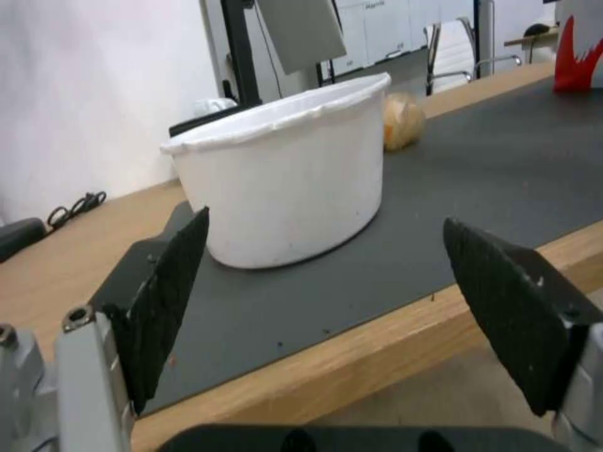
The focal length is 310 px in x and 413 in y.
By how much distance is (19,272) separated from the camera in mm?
446

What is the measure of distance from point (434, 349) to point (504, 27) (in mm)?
3672

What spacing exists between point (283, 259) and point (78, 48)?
2.292ft

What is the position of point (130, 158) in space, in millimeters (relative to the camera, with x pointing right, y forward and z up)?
(-410, 731, 123)

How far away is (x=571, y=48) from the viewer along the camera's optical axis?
0.470 meters

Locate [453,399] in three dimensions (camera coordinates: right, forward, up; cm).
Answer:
(52.1, 103.7, -44.5)

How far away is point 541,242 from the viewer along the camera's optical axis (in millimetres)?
210

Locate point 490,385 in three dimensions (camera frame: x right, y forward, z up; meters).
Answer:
(0.654, 1.045, -0.414)

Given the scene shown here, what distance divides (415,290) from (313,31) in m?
1.782

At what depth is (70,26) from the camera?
0.651 meters

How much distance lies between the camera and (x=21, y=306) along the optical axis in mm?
341

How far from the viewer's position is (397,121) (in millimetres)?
446

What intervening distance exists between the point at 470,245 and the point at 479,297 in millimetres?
14

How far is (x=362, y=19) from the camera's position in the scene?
273.8 centimetres

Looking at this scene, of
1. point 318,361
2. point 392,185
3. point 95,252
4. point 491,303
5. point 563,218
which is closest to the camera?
point 491,303

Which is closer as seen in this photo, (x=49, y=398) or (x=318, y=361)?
(x=49, y=398)

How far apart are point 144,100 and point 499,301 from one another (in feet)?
2.591

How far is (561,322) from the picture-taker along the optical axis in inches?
2.80

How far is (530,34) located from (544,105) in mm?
1466

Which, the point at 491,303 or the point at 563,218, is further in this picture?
the point at 563,218

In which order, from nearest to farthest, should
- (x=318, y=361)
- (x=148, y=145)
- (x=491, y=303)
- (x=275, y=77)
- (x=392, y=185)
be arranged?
(x=491, y=303)
(x=318, y=361)
(x=392, y=185)
(x=148, y=145)
(x=275, y=77)

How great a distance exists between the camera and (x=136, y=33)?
68.0 centimetres

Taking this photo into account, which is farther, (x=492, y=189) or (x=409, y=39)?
(x=409, y=39)
